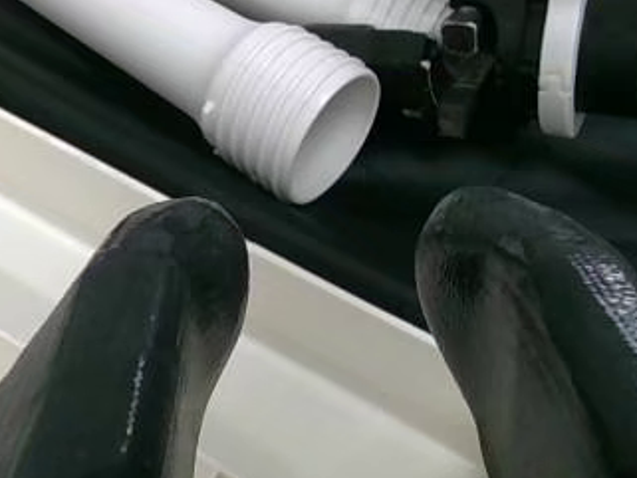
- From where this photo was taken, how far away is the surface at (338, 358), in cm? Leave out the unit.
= 24.7
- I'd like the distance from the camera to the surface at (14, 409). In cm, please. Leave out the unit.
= 6.4
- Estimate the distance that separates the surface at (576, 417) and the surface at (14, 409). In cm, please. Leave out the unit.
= 4.4
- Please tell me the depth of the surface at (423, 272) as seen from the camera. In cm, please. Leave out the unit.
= 10.6
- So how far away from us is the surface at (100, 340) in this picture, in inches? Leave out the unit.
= 2.6
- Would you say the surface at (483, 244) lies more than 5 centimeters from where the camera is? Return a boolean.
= True
